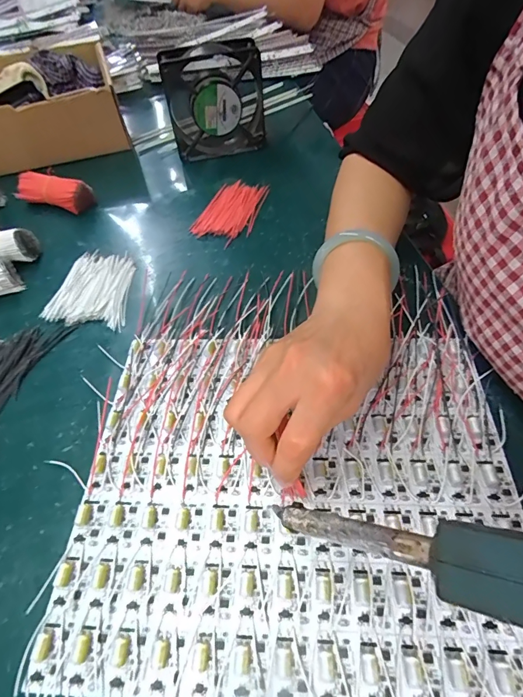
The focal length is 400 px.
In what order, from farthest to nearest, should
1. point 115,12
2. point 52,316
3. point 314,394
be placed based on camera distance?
point 115,12 → point 52,316 → point 314,394

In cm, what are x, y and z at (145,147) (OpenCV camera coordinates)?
(-16.7, -28.8, 56.9)

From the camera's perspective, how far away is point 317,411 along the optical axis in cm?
22.0

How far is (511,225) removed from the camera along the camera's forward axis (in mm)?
219

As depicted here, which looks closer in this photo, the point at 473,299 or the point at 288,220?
the point at 473,299

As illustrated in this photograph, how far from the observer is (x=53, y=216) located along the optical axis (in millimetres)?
483

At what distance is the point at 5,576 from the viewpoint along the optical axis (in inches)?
9.72

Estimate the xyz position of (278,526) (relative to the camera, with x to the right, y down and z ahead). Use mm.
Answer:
(11, 115, 256)

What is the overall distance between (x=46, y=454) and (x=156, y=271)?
0.20 m

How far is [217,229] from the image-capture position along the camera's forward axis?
44.9 cm

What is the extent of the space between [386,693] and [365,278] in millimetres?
246

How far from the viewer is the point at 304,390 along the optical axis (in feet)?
0.73

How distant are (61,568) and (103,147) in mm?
529

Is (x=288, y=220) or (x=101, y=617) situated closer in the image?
(x=101, y=617)

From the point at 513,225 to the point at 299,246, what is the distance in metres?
0.23

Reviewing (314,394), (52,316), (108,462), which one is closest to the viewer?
(314,394)

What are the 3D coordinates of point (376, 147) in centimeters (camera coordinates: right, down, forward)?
(10.5, -18.3, 36.3)

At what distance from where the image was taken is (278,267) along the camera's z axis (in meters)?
0.41

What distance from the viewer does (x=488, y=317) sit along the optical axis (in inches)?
10.49

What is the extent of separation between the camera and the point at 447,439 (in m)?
0.28

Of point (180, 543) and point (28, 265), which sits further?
point (28, 265)

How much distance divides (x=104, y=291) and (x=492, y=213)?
33.4cm

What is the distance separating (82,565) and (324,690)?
15.6 cm
